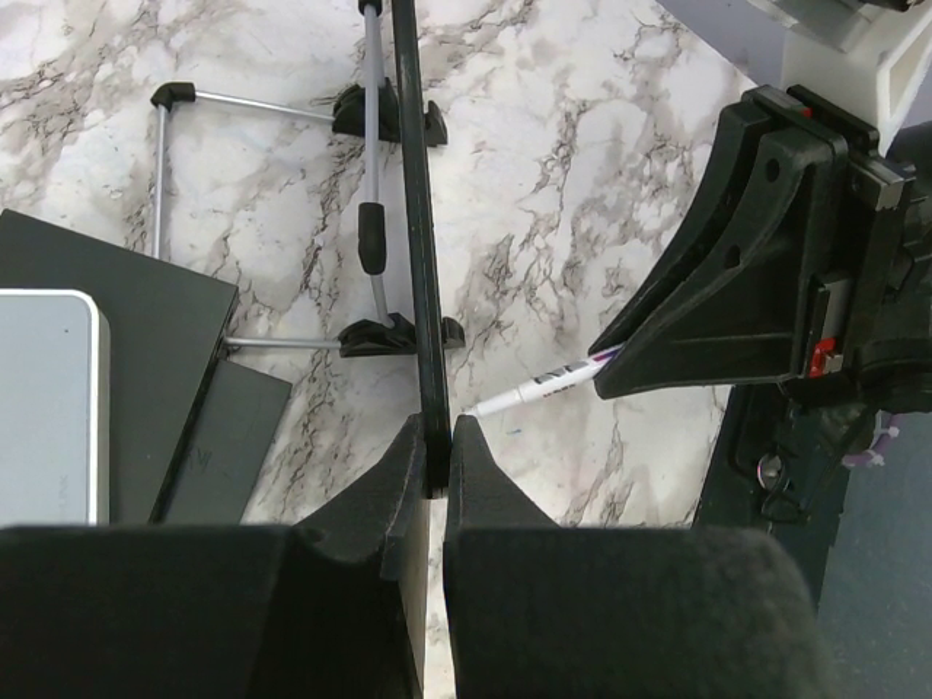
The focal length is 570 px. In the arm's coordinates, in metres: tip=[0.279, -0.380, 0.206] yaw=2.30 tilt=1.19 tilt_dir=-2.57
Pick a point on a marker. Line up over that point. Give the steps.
Marker: pixel (571, 374)
Going straight down, the gripper lands at: (338, 481)
Offset right in the picture ≈ 0.081 m
Offset up in the picture ≈ 0.040 m
Picture right, in the arm's axes = (cos(yaw), sin(yaw)) = (cos(2.30), sin(2.30)) = (-0.666, 0.746)
Picture up, in the arm's axes = (-sin(yaw), cos(yaw)) = (-0.746, -0.666)
Move = offset right · picture right + offset up · picture up = 0.081 · (-0.666, 0.746) + 0.040 · (-0.746, -0.666) = (-0.084, 0.034) m
Target = tip + move = (0.279, -0.380) + (-0.084, 0.034) = (0.195, -0.346) m
Length of the move = √((-0.084)² + 0.034²) = 0.091 m
Lined up already (within 0.02 m)? 0.091 ≥ 0.02, so no
